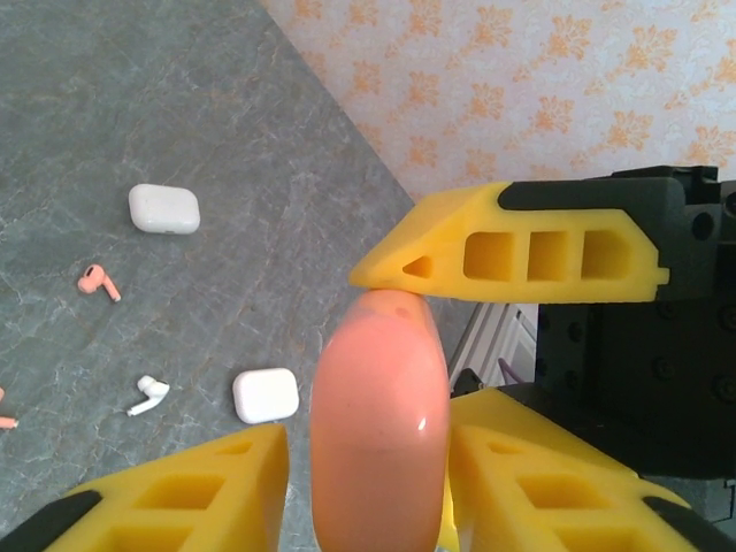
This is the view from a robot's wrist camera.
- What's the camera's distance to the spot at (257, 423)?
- roughly 38.9 cm
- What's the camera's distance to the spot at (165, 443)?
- roughly 33.9 cm
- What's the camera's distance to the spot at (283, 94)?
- roughly 59.9 cm
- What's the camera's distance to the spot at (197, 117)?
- roughly 48.5 cm
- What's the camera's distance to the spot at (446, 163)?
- roughly 70.6 cm
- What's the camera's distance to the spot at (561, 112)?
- roughly 59.9 cm
